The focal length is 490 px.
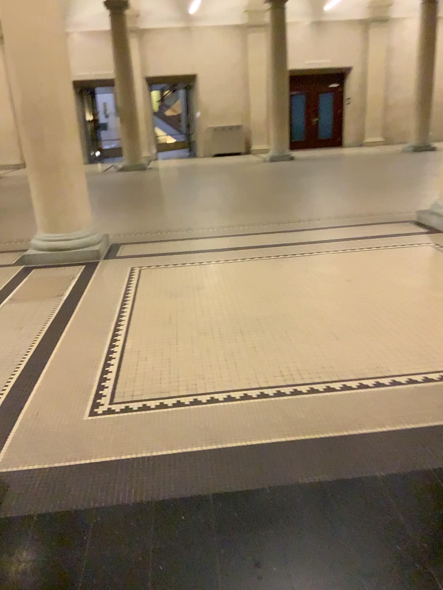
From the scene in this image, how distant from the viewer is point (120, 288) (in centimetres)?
398

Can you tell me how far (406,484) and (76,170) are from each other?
3954 mm

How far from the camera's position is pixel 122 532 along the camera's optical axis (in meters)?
1.58

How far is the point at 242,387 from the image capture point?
2.40 m

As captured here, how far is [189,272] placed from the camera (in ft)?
14.1

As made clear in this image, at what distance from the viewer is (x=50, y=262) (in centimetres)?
475

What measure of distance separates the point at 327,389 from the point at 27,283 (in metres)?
2.89

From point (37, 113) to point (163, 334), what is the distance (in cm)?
270

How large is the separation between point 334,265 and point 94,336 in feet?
7.24

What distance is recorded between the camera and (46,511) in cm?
172

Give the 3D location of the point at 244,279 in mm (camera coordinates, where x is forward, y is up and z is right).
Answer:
(4027, 79, 198)

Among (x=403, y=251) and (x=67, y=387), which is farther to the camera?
(x=403, y=251)

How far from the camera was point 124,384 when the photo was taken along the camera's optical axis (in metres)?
2.49

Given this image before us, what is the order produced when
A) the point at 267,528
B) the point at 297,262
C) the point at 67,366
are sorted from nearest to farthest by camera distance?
the point at 267,528
the point at 67,366
the point at 297,262

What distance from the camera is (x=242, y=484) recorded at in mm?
1771

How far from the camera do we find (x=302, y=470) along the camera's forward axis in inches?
70.9

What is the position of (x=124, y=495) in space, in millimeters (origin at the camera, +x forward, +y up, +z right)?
(1758, -742, -344)

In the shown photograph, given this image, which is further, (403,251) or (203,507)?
(403,251)

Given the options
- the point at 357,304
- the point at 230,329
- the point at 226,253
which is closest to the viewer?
the point at 230,329

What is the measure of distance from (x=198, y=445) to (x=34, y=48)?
152 inches

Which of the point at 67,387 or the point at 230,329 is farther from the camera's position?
the point at 230,329

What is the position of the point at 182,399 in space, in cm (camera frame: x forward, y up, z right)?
(234, -53, -18)

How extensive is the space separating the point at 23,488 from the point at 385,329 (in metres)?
2.14
